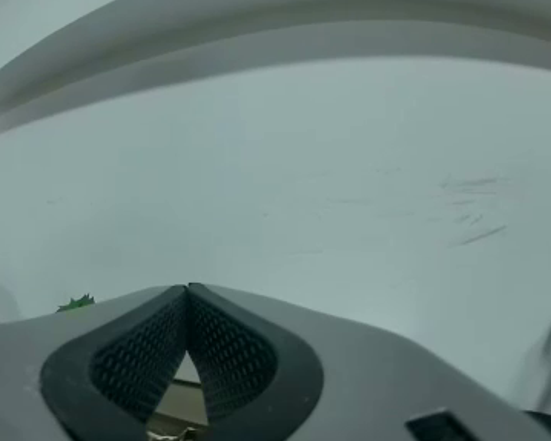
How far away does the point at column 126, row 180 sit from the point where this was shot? 451 mm.
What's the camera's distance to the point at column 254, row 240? 461 mm.
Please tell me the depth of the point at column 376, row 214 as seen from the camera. 452 mm.
